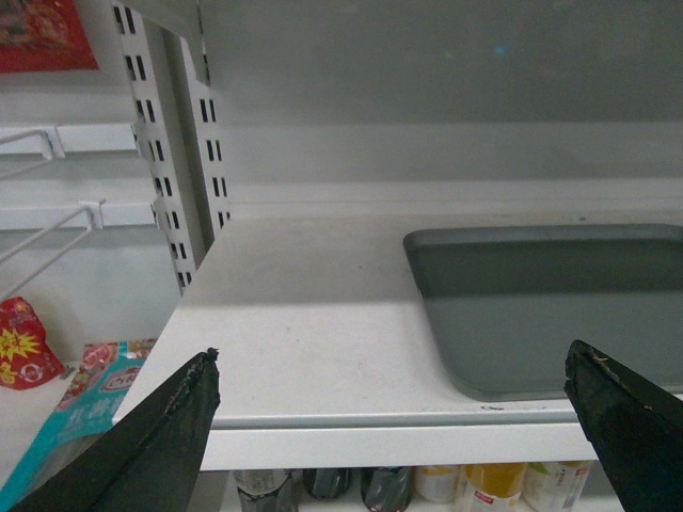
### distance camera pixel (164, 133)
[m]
It's roughly 0.543 metres from the lens.

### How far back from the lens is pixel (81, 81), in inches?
The camera is 19.6 inches from pixel (81, 81).

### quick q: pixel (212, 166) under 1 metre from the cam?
Yes.

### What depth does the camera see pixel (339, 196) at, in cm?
Close to 58.6 centimetres.

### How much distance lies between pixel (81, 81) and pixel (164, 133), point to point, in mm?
My estimate is 101 millimetres.

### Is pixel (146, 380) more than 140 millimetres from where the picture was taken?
Yes.

